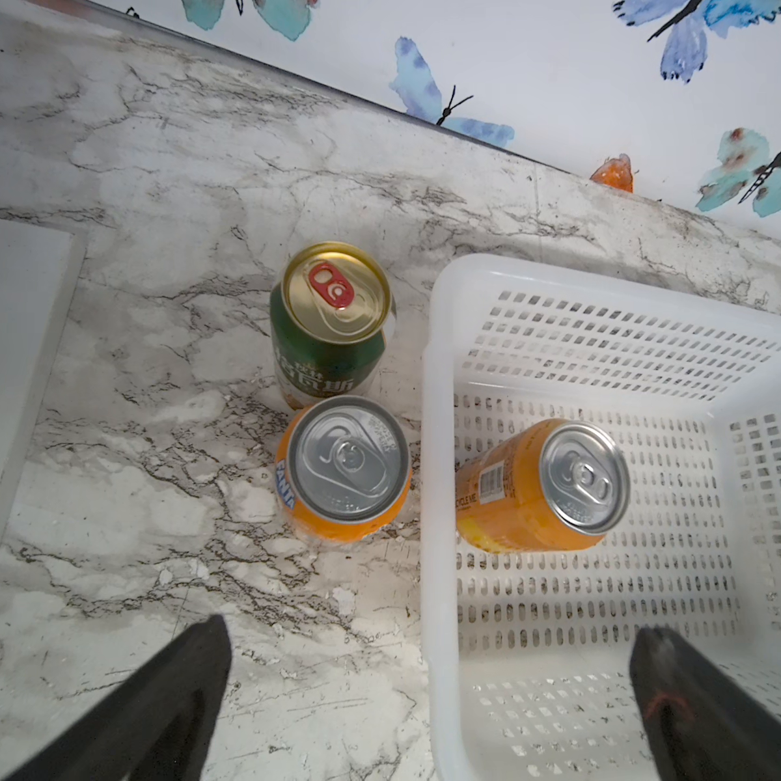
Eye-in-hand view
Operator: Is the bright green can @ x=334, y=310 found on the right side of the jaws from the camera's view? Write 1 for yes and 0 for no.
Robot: 0
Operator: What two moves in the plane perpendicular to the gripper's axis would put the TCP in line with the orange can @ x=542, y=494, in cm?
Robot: It's 5.4 cm right and 4.6 cm down in the gripper's frame.
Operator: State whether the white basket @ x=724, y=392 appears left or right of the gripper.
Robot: I'm going with right.
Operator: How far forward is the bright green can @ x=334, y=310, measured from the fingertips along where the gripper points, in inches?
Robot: 5.7 in or so.
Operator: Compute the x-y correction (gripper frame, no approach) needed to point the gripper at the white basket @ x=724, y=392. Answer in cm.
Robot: It's 25.9 cm right and 8.1 cm down.
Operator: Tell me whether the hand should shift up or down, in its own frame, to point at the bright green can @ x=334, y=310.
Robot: Shift up.
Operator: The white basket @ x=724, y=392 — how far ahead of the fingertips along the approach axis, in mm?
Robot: Still 282 mm.
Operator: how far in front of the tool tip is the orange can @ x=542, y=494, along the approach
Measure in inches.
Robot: Around 4.2 in to go.
